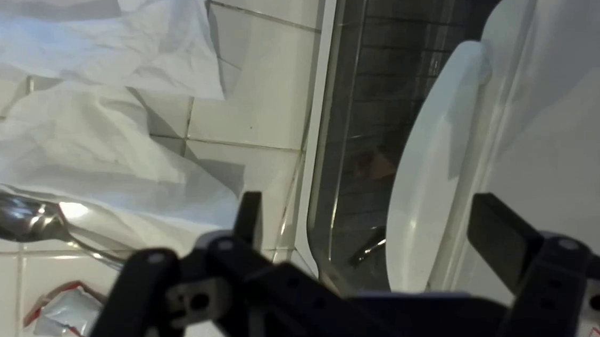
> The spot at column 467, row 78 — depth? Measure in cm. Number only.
16.4
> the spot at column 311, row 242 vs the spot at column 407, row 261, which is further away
spot at column 311, row 242
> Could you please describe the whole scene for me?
The view looks onto a white tiled surface with crumpled white sheets, a shiny metal spoon and a small red and silver crumpled item on the left. On the right is a white appliance-like object with a dark glassy panel and a long curved white handle. Black gripper fingers reach in from the bottom of the picture.
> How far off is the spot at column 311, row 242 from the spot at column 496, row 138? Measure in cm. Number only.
21.7
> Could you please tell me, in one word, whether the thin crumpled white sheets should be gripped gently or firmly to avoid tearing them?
Gently
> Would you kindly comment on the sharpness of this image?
The image is somewhat soft and grainy, with little fine detail.
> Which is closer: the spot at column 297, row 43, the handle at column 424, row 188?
handle at column 424, row 188
